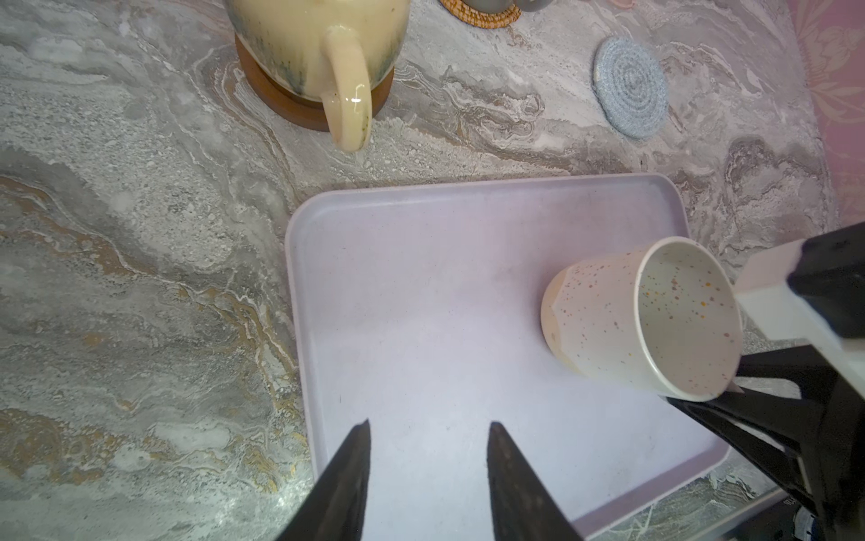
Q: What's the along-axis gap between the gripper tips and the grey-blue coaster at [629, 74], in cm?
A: 32.0
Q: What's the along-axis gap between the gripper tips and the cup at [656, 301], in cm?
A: 13.4
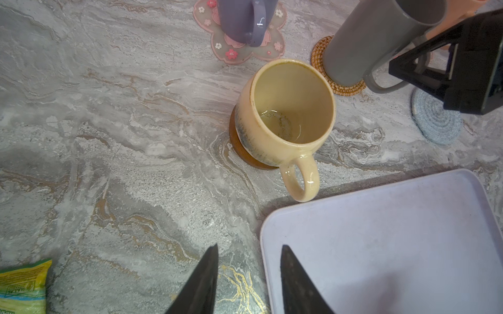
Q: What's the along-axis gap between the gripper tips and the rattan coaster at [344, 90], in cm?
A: 24.2
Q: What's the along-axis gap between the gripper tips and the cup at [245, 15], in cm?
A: 21.3
